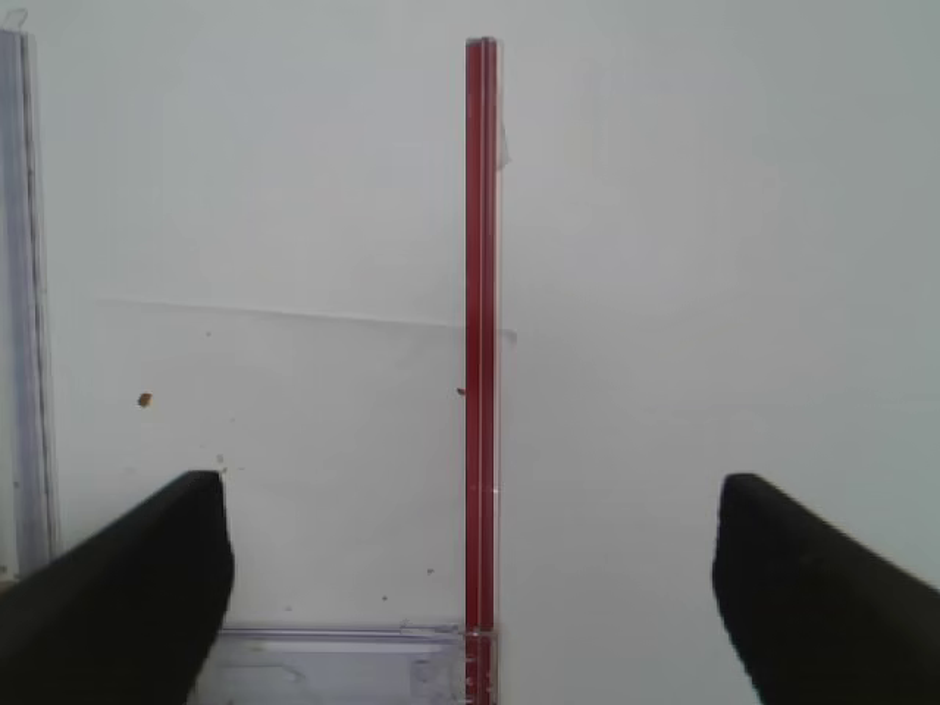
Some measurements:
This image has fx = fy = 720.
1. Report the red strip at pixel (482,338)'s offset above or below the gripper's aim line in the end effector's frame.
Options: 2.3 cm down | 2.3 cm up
2.3 cm down
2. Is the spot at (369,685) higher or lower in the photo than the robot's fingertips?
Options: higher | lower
lower
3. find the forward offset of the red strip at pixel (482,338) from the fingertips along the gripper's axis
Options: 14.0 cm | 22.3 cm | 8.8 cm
14.0 cm
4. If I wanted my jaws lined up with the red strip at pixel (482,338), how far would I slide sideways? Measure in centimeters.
0.4 cm right
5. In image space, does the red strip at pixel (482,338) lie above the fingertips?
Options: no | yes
yes
